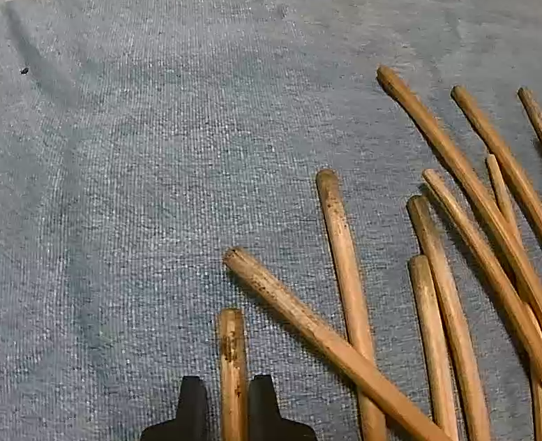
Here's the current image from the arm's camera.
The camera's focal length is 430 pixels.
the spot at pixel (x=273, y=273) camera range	140 millimetres
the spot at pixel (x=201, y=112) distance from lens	169 millimetres
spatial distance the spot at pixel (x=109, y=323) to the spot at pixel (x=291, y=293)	59 millimetres
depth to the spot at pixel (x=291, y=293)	138 millimetres
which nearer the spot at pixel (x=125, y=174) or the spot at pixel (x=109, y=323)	the spot at pixel (x=109, y=323)
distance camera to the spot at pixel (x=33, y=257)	131 millimetres
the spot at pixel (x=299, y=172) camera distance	161 millimetres
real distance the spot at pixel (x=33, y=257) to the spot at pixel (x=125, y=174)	45 millimetres
